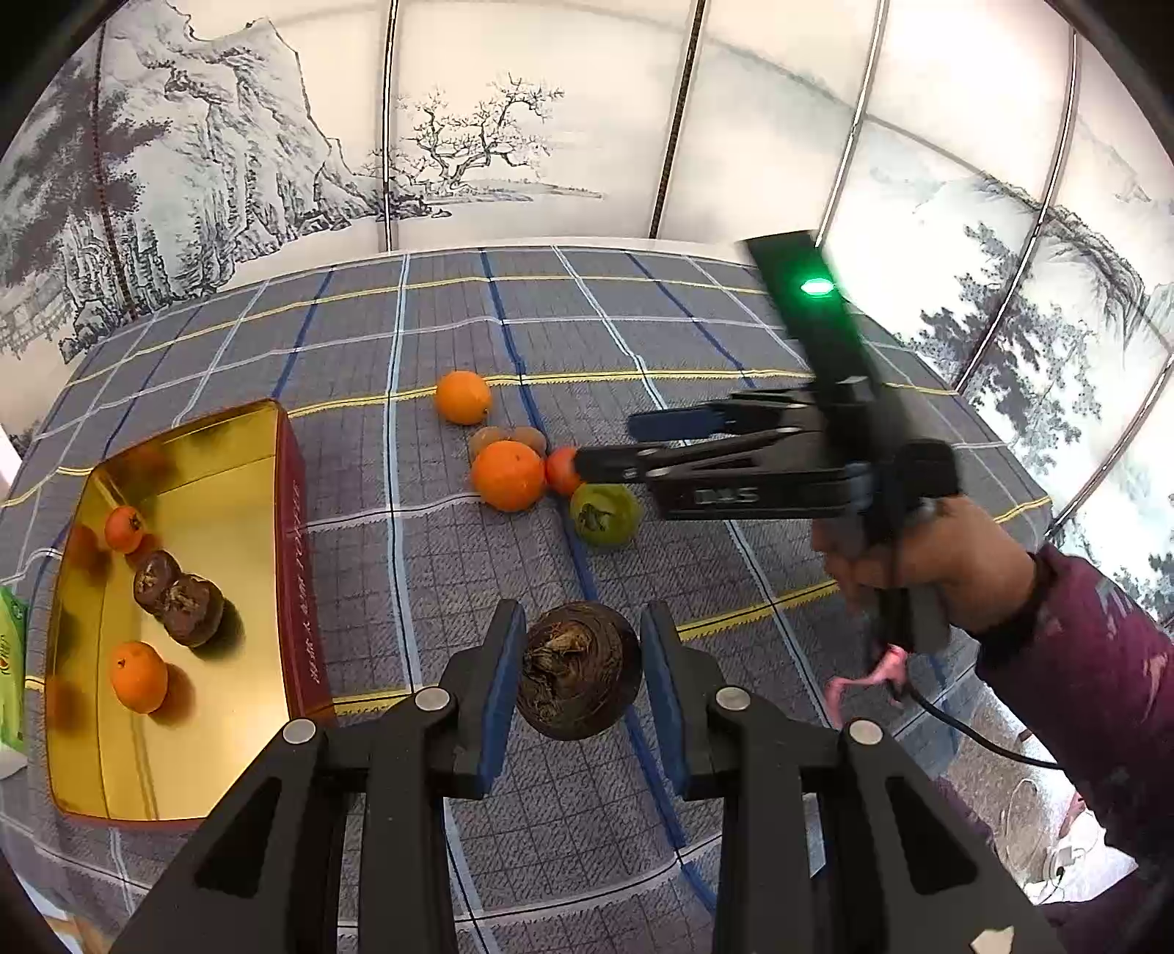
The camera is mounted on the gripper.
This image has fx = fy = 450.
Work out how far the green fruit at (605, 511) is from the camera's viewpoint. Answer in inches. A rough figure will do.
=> It's roughly 9 inches from the lens.
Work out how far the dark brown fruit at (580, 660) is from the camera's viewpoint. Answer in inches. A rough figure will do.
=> It's roughly 4 inches from the lens.
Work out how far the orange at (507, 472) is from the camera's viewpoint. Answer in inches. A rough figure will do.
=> It's roughly 9 inches from the lens.
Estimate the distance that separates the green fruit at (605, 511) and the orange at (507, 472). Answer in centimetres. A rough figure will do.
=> Straight line: 6 centimetres.
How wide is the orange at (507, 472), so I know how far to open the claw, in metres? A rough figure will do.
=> Close to 0.04 metres.
